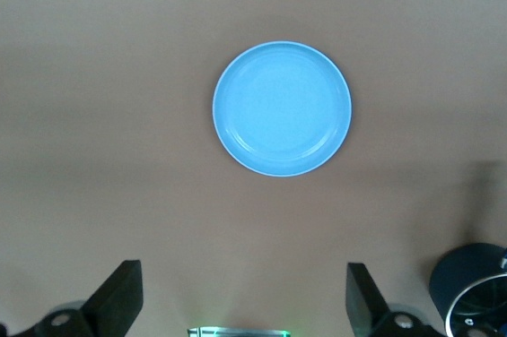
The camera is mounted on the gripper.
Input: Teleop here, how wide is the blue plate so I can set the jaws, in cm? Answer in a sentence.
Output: For the blue plate, the width is 19.8 cm.
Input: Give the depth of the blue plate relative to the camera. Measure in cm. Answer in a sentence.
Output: Looking through the camera, the blue plate is about 51.0 cm away.
